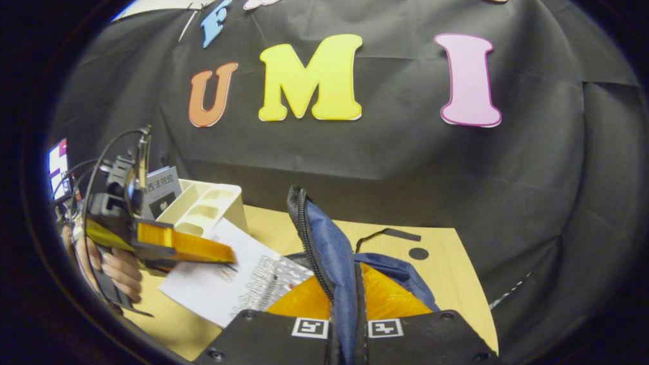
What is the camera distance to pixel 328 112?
0.560 meters

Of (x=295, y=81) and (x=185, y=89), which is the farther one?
(x=185, y=89)

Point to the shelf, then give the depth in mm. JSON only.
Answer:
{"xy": [205, 202], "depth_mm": 455}

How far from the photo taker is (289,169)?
2.141 ft

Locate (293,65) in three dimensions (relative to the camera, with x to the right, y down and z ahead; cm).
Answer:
(-10.5, -41.3, 55.9)

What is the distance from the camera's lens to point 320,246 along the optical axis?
4.77 inches

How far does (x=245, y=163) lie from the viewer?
2.357 ft

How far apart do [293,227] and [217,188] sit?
270 mm

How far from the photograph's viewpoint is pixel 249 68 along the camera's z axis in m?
0.615

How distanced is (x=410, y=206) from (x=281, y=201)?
16.64 inches

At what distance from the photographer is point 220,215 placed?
386mm

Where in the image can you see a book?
(160, 190)

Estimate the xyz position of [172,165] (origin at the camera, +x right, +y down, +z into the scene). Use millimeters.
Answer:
(-863, -113, 948)

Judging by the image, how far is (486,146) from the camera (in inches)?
16.21

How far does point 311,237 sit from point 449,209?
0.551 meters

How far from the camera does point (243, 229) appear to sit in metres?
0.480

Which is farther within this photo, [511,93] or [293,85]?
[293,85]

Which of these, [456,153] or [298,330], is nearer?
[298,330]

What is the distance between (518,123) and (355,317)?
606 millimetres
